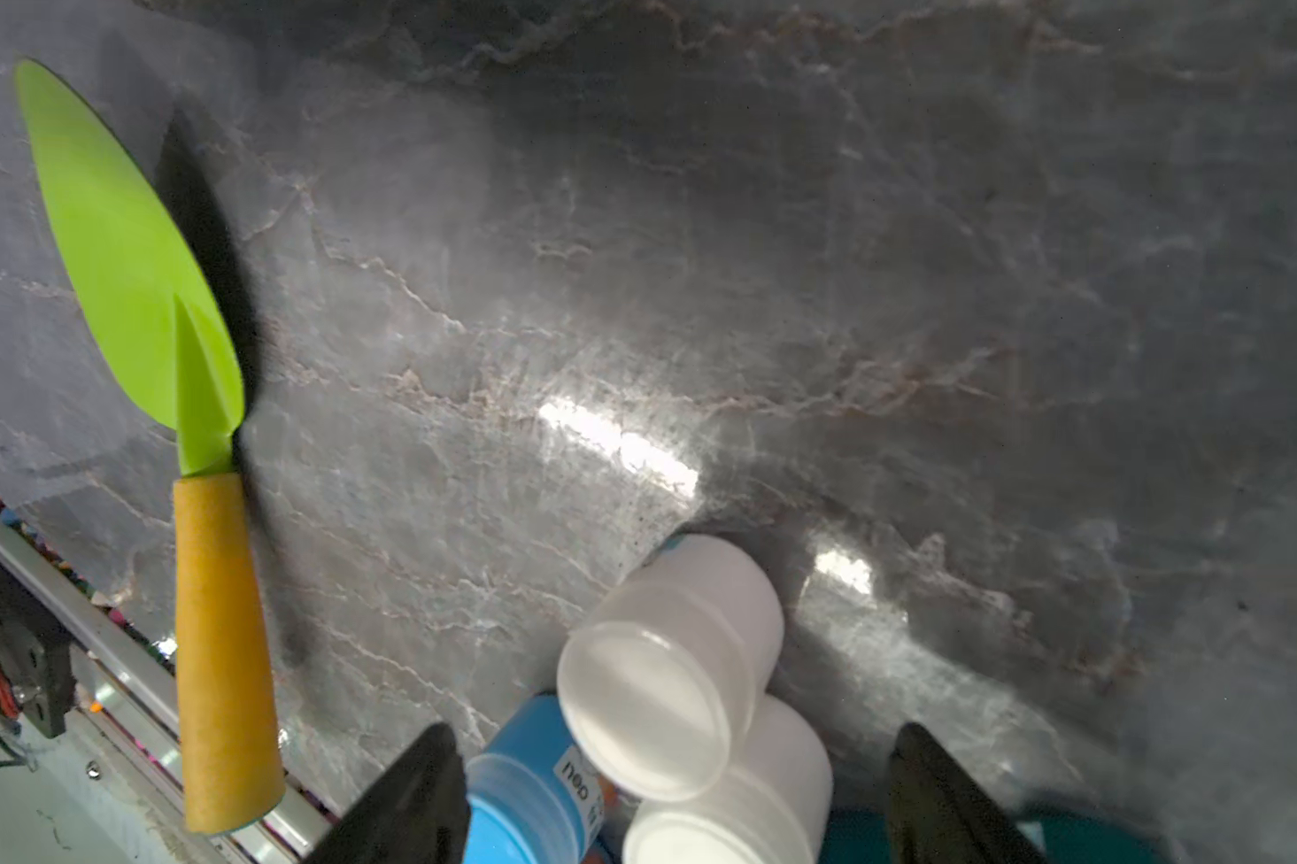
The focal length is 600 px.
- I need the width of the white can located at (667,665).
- 3 centimeters.
